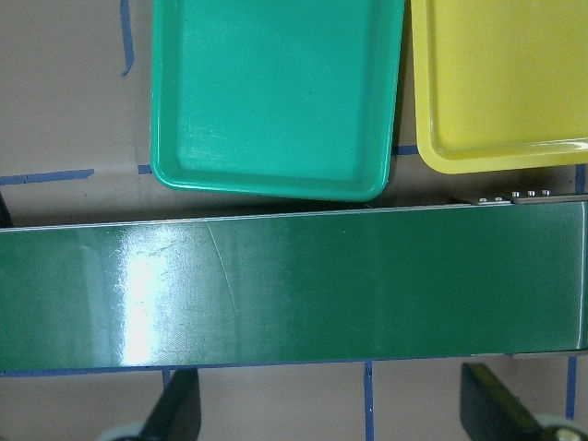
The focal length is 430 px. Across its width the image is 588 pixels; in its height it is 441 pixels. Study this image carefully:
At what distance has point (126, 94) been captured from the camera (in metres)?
0.47

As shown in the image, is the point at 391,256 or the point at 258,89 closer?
the point at 391,256

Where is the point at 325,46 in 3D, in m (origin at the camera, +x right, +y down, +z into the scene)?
(0.034, -0.186, 0.455)

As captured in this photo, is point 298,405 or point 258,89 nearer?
point 258,89

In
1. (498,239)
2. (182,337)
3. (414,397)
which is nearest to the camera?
(498,239)

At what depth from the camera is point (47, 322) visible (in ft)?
1.45

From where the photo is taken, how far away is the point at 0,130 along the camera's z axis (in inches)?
19.28

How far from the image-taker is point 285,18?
1.483 feet

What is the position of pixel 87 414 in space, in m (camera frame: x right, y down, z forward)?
(-0.261, 0.245, 0.540)

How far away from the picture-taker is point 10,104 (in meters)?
0.48

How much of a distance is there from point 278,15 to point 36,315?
40.3 cm

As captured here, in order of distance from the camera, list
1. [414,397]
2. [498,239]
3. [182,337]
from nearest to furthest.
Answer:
[498,239], [182,337], [414,397]

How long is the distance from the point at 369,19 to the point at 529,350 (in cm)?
37.4

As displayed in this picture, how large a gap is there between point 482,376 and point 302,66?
39.4 cm

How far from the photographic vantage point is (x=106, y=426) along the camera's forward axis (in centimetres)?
54.1

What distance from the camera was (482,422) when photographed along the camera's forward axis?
0.13m

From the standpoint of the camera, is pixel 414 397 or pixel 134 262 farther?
pixel 414 397

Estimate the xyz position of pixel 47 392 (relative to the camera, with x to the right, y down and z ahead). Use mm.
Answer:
(-309, 216, 538)

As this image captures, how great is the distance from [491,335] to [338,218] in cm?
19.1

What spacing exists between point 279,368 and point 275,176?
0.23 m

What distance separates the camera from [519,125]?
0.46 m

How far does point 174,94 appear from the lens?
46.3cm

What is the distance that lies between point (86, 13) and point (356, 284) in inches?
16.16
